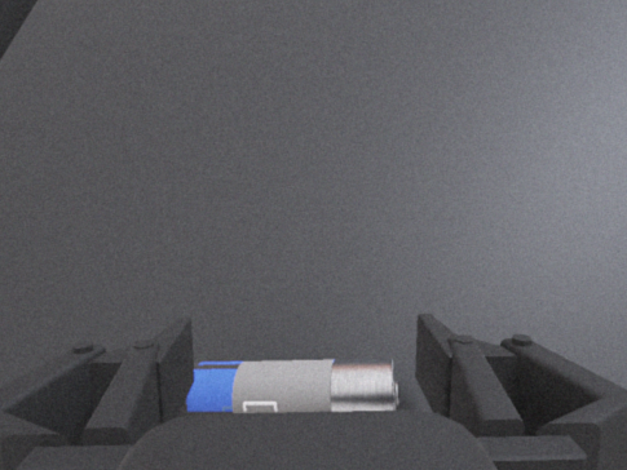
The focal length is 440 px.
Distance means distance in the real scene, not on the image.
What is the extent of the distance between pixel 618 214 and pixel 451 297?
7.1 cm

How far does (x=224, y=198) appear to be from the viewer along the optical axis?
20.8cm

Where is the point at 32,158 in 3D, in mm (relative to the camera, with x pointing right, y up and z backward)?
(-162, 44, -253)

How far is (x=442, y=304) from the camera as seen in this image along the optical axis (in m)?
0.160

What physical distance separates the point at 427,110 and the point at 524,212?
7.0 centimetres

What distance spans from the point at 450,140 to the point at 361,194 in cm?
4.8

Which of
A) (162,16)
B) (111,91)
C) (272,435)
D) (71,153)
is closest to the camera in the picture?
(272,435)

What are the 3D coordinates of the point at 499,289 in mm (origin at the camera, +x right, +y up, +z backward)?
(67, -20, -158)

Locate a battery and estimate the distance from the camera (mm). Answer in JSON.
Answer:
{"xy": [292, 386], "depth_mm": 135}

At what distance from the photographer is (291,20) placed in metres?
0.272

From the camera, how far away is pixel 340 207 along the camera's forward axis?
19.1 centimetres

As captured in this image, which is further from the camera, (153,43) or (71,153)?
(153,43)

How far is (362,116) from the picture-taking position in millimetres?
217

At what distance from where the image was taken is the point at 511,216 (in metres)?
0.172

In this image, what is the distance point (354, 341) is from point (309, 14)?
0.684 feet

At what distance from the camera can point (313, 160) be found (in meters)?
0.208

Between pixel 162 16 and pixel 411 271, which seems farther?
pixel 162 16

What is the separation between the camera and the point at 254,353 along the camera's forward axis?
165 millimetres
